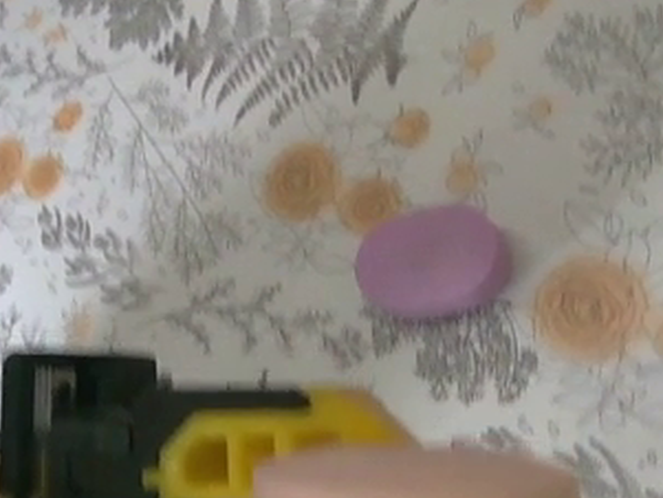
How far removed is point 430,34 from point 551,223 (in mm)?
115

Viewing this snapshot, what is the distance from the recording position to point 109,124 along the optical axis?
1.598 feet

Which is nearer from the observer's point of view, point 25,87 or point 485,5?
point 485,5

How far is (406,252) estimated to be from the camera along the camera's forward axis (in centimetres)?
34.6

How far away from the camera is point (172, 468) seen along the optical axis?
181mm

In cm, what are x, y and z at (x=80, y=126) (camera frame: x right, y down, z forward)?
(-14.7, -7.2, 49.7)

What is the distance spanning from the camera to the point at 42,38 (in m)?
0.544

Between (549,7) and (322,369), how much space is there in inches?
7.29

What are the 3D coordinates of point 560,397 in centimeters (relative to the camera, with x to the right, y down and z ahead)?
(8.4, 5.5, 32.5)

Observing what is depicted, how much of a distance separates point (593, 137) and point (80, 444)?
0.819ft

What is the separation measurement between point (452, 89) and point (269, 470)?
10.65 inches

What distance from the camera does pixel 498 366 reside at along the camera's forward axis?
0.339 metres

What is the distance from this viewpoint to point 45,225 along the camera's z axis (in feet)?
1.583

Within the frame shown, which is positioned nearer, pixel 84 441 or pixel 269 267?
pixel 84 441

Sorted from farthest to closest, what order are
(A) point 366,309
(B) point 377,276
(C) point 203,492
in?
(A) point 366,309
(B) point 377,276
(C) point 203,492

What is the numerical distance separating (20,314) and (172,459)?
0.317 m

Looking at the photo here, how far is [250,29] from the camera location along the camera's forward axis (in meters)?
0.463

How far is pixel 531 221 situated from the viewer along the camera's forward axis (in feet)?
1.164

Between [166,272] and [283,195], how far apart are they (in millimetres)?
73

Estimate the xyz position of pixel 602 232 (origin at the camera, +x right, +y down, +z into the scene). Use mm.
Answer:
(104, -6, 341)

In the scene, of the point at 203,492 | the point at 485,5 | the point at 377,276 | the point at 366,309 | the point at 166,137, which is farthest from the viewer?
the point at 166,137

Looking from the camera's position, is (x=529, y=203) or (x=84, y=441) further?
(x=529, y=203)

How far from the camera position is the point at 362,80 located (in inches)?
16.45
